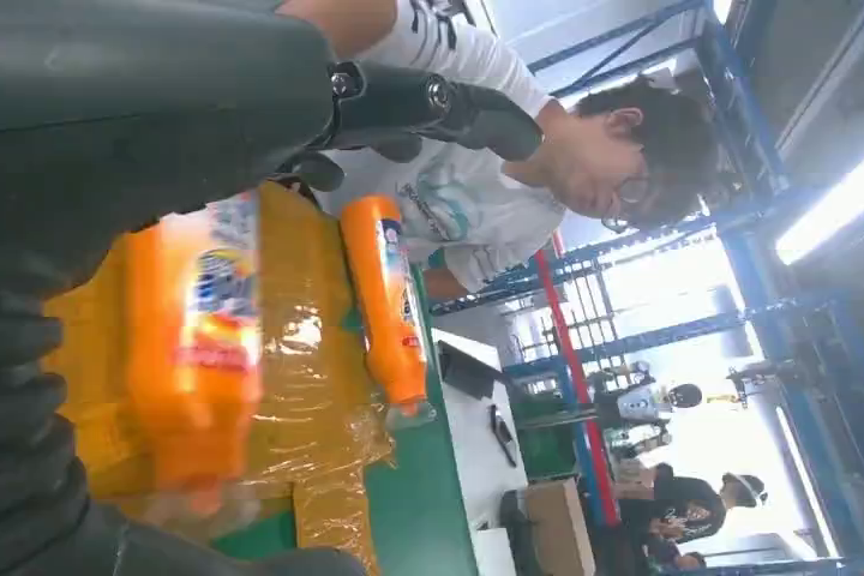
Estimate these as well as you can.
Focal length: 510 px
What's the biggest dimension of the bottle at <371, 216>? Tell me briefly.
The actual length of the bottle at <371, 216> is close to 27.6 cm.
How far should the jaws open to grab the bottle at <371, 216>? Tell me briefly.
The real width of the bottle at <371, 216> is roughly 6.8 cm.
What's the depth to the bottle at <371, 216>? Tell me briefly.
The bottle at <371, 216> lies at roughly 62.3 cm from the camera.
